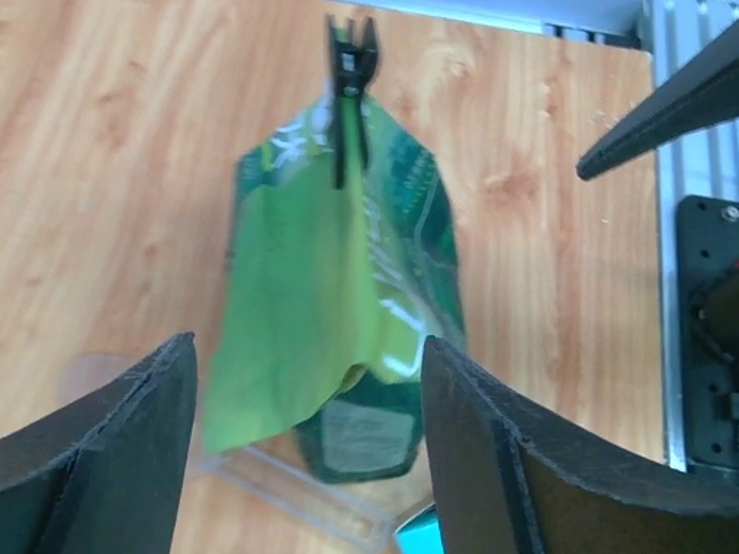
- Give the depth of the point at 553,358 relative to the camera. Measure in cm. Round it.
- 45 centimeters
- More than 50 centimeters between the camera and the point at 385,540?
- no
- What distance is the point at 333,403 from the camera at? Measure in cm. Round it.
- 31 centimeters
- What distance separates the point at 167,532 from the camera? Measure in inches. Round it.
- 5 inches
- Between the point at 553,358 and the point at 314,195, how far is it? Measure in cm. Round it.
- 24 centimeters
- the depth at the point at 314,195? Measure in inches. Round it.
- 11 inches
